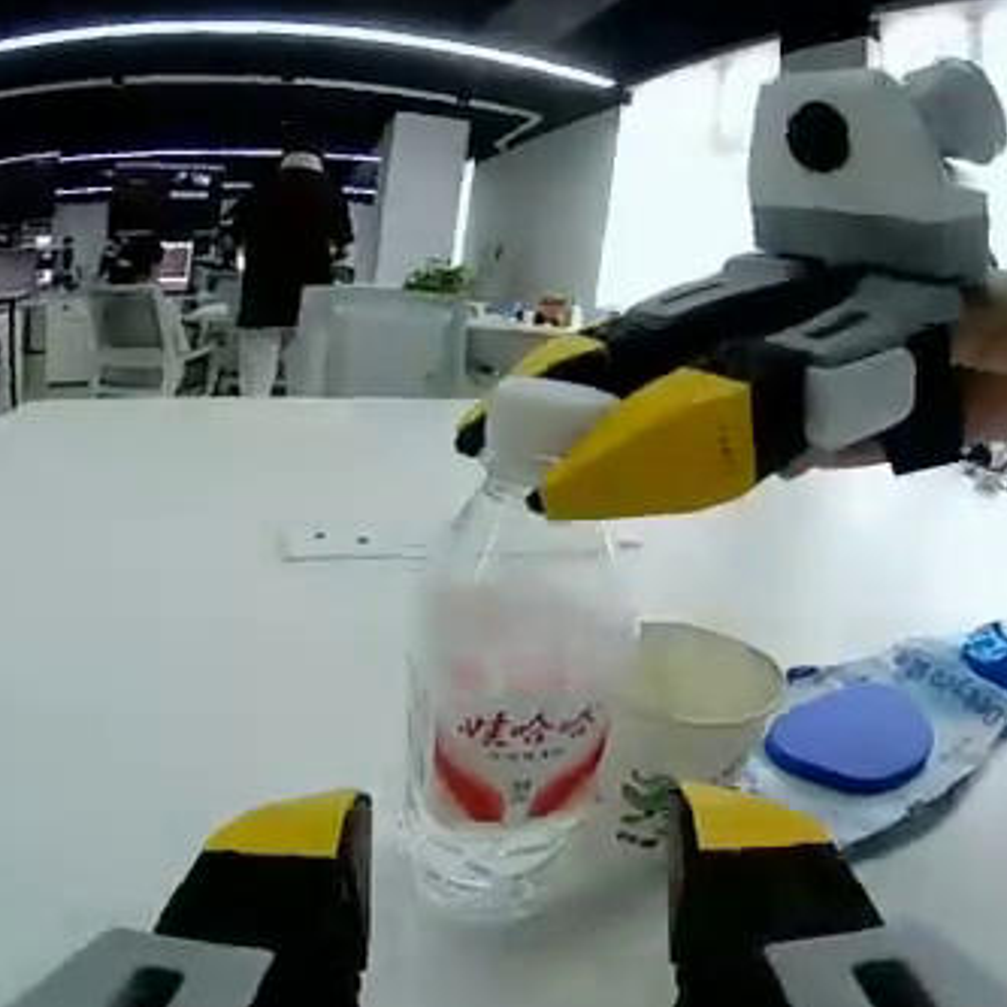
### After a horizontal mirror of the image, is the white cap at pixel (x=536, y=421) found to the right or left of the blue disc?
right

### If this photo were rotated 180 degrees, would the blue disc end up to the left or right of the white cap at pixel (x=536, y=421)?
left

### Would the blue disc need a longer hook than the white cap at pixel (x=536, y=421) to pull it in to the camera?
yes

